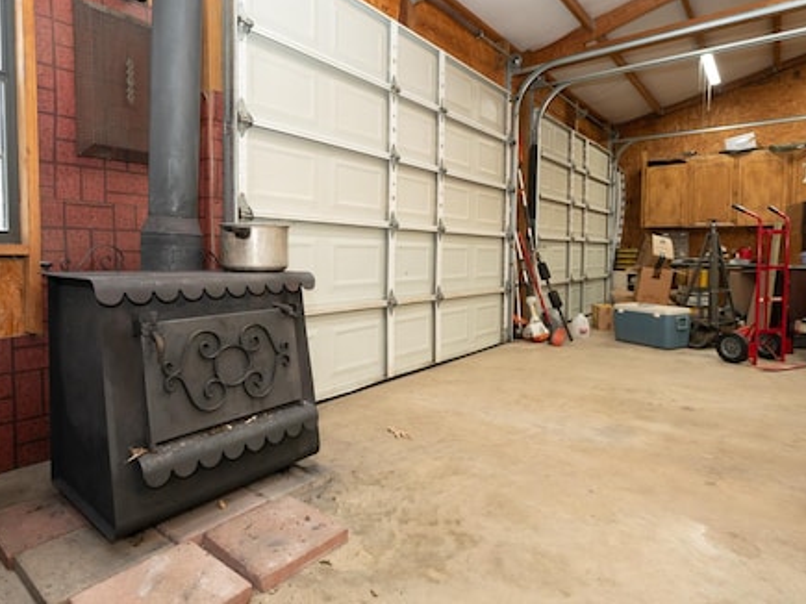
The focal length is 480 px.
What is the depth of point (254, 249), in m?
2.225
